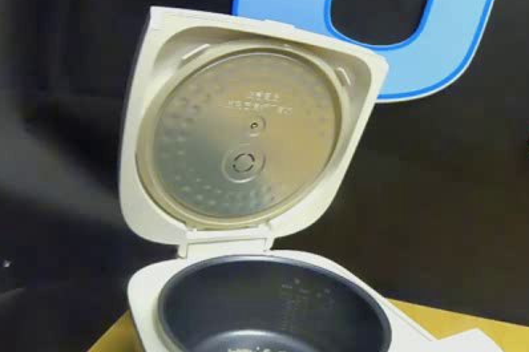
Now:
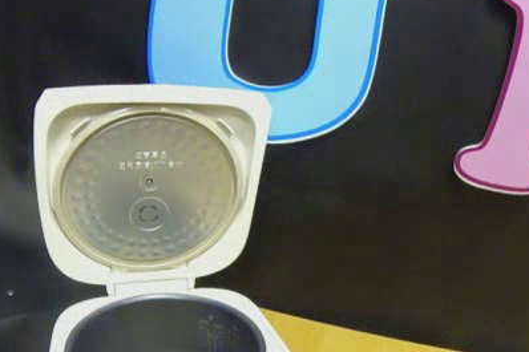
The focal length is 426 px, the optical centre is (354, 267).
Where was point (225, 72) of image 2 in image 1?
[326, 25]
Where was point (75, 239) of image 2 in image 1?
[154, 189]
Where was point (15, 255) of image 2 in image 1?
[16, 219]
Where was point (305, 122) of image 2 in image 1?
[402, 84]
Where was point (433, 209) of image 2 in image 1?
[500, 179]
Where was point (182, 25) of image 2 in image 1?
out of view
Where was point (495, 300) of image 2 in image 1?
out of view
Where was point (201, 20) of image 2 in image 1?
out of view
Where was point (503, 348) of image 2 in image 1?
out of view
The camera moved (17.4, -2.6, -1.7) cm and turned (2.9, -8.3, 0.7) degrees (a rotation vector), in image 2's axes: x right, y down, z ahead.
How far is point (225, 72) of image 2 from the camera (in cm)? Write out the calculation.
Same point in image 1: (326, 25)
Lens distortion: too large to triangulate
Depth ≈ 43.7 cm
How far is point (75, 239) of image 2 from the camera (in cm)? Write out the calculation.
Same point in image 1: (154, 189)
Lens distortion: too large to triangulate
Depth ≈ 38.8 cm
